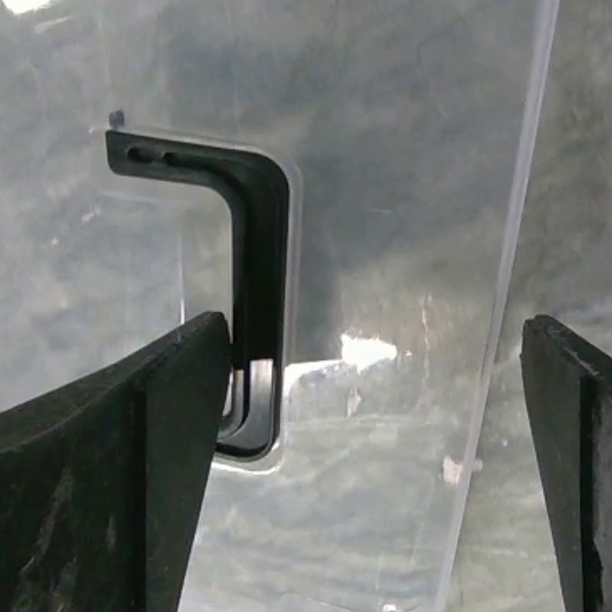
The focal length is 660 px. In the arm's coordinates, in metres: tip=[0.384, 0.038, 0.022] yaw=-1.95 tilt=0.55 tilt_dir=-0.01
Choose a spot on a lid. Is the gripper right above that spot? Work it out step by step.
Lid: pixel (327, 14)
Going straight down, the gripper lands at: (400, 294)
Gap right in the picture: about -0.016 m
Gap up in the picture: about 0.065 m
Picture right, in the arm's axes = (cos(yaw), sin(yaw)) = (cos(-1.95), sin(-1.95)) = (-0.370, -0.929)
Picture up, in the arm's axes = (-sin(yaw), cos(yaw)) = (0.929, -0.370)
Move = gap right * picture right + gap up * picture up = -0.016 * (-0.370, -0.929) + 0.065 * (0.929, -0.370) = (0.066, -0.009) m
New position = tip + move = (0.384, 0.038) + (0.066, -0.009) = (0.450, 0.029) m
Distance to move = sqrt(0.066^2 + (-0.009)^2) = 0.067 m
Lined up (within 0.02 m)? 0.067 >= 0.02, so no
